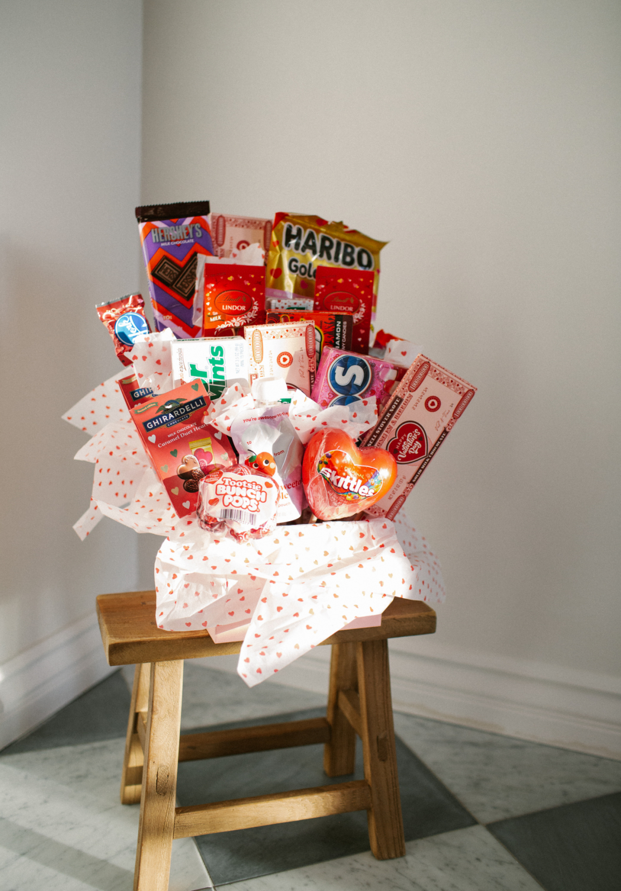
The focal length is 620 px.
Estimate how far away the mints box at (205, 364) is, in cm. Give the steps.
Endpoints: (172, 368), (247, 368)
Physical size ≈ 11.5 cm
Size in the image = 247 − 172 = 75 px
Distance = focal length × physical size ÷ size in the image = 620 × 11.5 ÷ 75 = 95.1 cm
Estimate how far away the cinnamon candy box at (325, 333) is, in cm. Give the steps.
Endpoints: (266, 322), (352, 328)
Physical size ≈ 14.0 cm
Size in the image = √((352 − 266)² + (328 − 322)²) = 86 px
Distance = focal length × physical size ÷ size in the image = 620 × 14.0 ÷ 86 = 100.9 cm
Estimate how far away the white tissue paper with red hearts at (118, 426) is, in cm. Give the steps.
Endpoints: (154, 332), (159, 531)
Physical size ≈ 32.2 cm
Size in the image = √((159 − 154)² + (531 − 332)²) = 199 px
Distance = focal length × physical size ÷ size in the image = 620 × 32.2 ÷ 199 = 100.3 cm
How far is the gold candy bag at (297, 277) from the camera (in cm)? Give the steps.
Endpoints: (269, 246), (378, 284)
Physical size ≈ 20.6 cm
Size in the image = √((378 − 269)² + (284 − 246)²) = 115 px
Distance = focal length × physical size ÷ size in the image = 620 × 20.6 ÷ 115 = 111.1 cm
